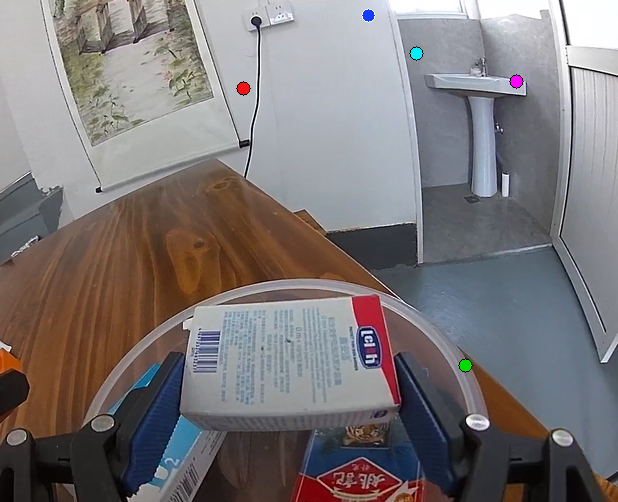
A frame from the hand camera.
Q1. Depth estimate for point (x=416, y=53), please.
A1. 1693 millimetres

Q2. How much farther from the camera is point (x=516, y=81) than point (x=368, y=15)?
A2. 408 millimetres

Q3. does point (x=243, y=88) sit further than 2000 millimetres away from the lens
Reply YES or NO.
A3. NO

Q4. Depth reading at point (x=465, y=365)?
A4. 147 millimetres

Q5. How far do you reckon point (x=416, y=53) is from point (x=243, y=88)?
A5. 1258 millimetres

